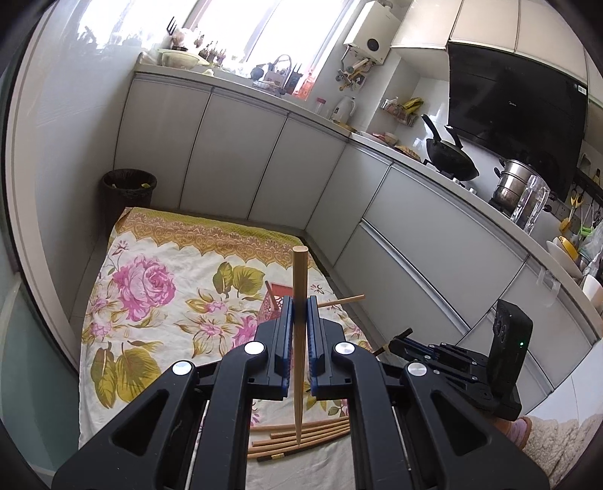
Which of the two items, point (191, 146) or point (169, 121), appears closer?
point (169, 121)

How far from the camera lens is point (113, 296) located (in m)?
0.328

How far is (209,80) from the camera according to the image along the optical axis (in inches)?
30.24

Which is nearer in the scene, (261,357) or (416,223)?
(261,357)

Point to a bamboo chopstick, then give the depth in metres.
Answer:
(299, 279), 0.117 metres

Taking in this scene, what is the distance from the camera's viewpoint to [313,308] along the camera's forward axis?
11.1cm

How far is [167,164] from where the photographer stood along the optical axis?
92.6cm

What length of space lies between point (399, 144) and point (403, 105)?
31.6 cm

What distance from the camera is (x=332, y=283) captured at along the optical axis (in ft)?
4.129

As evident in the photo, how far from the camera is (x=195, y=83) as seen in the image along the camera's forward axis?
0.753 meters

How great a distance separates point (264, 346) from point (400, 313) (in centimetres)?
92.6

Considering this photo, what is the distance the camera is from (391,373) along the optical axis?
7.3 cm

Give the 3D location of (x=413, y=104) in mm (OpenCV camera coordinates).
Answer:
(832, -1050, 1342)

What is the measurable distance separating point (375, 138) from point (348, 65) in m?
0.675

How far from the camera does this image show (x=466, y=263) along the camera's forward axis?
2.156ft

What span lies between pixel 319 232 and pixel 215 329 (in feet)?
3.504

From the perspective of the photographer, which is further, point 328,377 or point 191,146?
point 191,146

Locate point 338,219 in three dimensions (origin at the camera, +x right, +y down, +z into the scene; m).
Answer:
(0.203, -0.149, 1.266)

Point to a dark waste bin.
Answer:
(128, 188)
